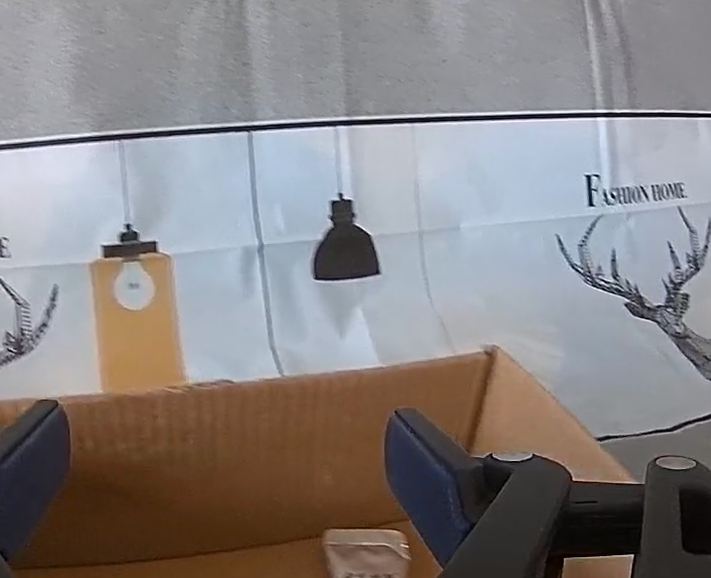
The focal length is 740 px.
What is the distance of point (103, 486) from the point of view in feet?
1.03

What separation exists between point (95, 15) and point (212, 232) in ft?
0.61

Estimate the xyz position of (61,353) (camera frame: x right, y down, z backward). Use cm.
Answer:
(-21.5, 5.0, -51.5)

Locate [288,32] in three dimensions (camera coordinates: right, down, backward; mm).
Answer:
(-49, -198, -548)

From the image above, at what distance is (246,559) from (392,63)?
401mm

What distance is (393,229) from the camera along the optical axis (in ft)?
1.98

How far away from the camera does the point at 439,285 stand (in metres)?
0.61

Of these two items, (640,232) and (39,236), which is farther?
(640,232)

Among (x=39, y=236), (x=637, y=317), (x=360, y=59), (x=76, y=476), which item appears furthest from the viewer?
(x=637, y=317)

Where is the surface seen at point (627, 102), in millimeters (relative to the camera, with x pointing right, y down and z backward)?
(266, -173, -665)

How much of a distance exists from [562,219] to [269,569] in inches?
16.87

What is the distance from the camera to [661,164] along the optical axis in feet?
2.24

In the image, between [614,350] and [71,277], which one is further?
[614,350]

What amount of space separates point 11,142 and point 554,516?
503 millimetres

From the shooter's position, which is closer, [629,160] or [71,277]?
[71,277]

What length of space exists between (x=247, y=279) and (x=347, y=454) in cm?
23.7

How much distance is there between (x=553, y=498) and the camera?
0.09 meters

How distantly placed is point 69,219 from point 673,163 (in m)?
0.56

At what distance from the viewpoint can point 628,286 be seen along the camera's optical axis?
0.67 metres

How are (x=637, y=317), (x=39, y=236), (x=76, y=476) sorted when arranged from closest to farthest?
(x=76, y=476)
(x=39, y=236)
(x=637, y=317)

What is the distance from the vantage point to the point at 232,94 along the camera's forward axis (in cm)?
54.0

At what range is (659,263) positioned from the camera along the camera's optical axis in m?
0.68

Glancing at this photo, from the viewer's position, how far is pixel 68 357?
0.52m
